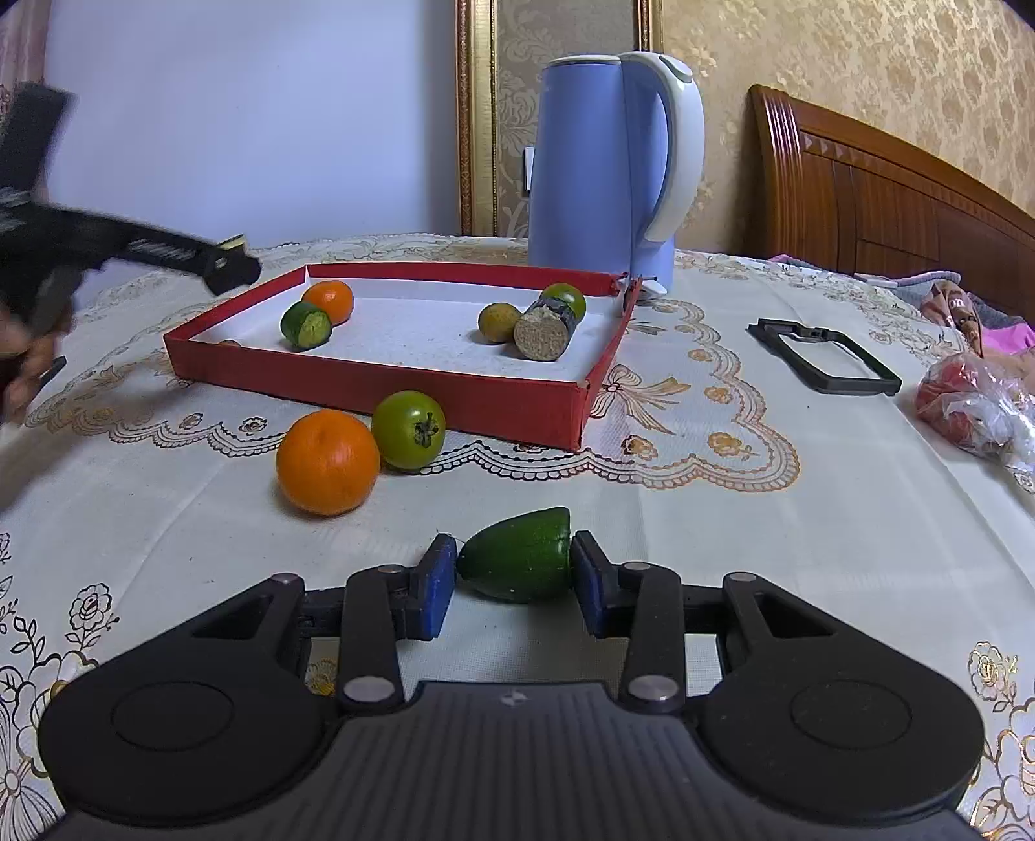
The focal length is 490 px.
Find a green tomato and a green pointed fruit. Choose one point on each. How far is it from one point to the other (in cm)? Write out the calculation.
Green tomato: pixel (408, 429), depth ≈ 20.3 cm
Green pointed fruit: pixel (517, 555), depth ≈ 12.9 cm
Offset across the image ≈ 5.7 cm
Depth offset = 20.3 − 12.9 = 7.4 cm
Total distance = √(offset across the image² + depth offset²) = √(5.7² + 7.4²) = 9.3 cm
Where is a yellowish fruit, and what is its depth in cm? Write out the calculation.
Position in the image: (497, 323)
Opposite edges: (489, 342), (504, 302)
Size in the image = √((504 − 489)² + (342 − 302)²) = 43 px
Real size ≈ 3.0 cm
Depth = focal length × real size / size in the image = 490 × 3.0 / 43 = 34.2 cm
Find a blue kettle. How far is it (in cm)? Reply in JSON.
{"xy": [613, 167], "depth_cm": 36.6}
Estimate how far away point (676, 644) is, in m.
0.066
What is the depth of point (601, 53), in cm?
74.0
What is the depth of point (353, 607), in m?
0.077
